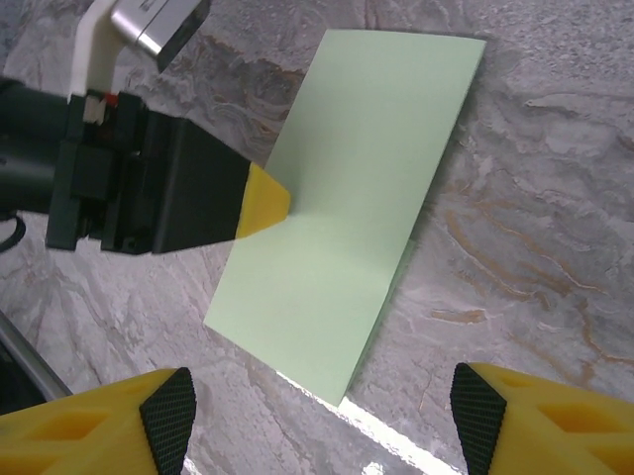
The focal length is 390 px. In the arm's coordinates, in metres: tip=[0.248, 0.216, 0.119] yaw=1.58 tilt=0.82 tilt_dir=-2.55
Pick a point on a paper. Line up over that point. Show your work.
Paper: pixel (302, 289)
Going straight down, the gripper lands at: (436, 352)
Error right in the picture ≈ -0.075 m
Error up in the picture ≈ 0.035 m
Picture right, in the arm's axes = (cos(yaw), sin(yaw)) = (cos(1.58), sin(1.58)) = (-0.009, 1.000)
Picture up, in the arm's axes = (-sin(yaw), cos(yaw)) = (-1.000, -0.009)
Move = error right × picture right + error up × picture up = -0.075 × (-0.009, 1.000) + 0.035 × (-1.000, -0.009) = (-0.034, -0.075) m
New position = tip + move = (0.248, 0.216) + (-0.034, -0.075) = (0.214, 0.141) m
Length of the move = √((-0.034)² + (-0.075)²) = 0.082 m
Lined up before moving (within 0.02 m)? 0.082 ≥ 0.02, so no
